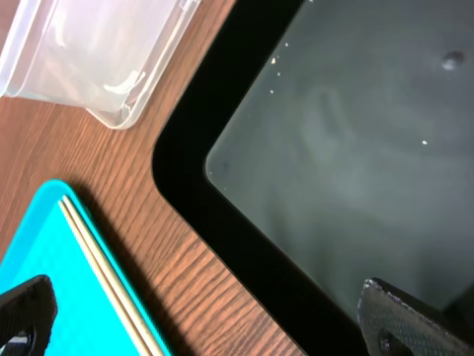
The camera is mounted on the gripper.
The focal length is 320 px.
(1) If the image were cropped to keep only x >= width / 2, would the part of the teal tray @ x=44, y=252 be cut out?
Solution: Yes
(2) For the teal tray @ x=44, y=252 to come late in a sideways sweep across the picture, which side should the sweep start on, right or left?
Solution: Right
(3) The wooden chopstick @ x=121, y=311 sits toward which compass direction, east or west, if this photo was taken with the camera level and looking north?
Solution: West
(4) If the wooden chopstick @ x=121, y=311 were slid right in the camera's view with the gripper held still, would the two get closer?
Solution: Yes
